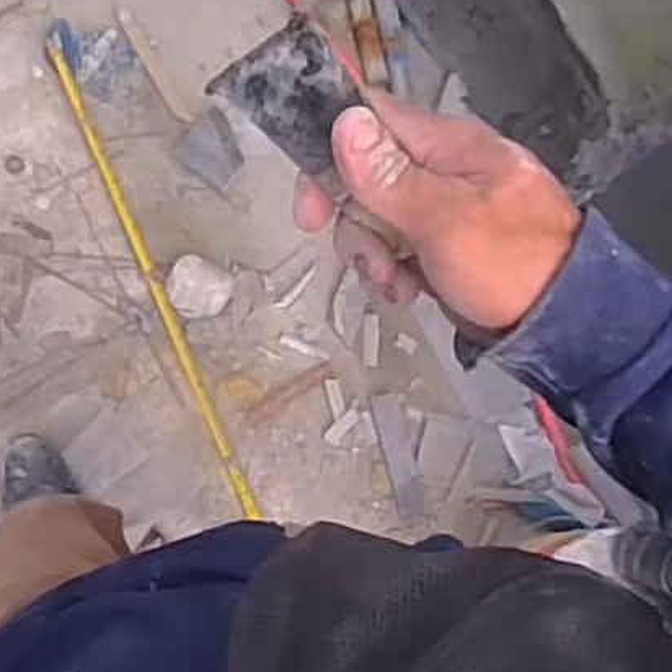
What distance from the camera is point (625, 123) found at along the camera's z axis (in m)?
1.260

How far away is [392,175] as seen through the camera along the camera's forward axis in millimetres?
340

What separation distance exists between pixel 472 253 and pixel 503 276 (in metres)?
0.013

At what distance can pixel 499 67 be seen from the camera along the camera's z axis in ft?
4.713

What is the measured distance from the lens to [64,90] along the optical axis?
1.444 metres

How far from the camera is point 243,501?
140.7cm

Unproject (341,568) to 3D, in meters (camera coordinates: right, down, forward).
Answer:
(0.002, 0.087, 0.358)

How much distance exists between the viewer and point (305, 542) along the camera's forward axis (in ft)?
1.255

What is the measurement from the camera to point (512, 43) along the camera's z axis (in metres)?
1.375

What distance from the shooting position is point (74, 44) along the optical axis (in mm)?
1447

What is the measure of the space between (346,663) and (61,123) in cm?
128.7

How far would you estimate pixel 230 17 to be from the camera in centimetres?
152.1

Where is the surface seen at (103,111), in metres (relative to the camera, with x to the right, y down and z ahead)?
(-0.356, -0.340, 1.457)

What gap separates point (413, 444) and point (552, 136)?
48.1 centimetres

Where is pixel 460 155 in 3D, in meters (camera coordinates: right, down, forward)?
(0.042, -0.061, 0.345)

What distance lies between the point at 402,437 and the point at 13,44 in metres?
0.837

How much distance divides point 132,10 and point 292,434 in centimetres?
69.6

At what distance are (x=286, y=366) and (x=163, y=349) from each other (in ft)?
0.611
